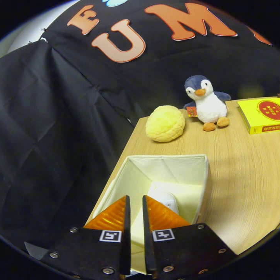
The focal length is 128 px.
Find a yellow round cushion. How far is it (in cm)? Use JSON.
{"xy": [165, 124], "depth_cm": 45.2}
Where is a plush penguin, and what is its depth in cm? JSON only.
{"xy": [206, 103], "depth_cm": 38.2}
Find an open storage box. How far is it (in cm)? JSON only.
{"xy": [188, 171], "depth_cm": 26.5}
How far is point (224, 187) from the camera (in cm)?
26.4
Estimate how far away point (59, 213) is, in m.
0.686
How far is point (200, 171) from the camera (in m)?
0.247
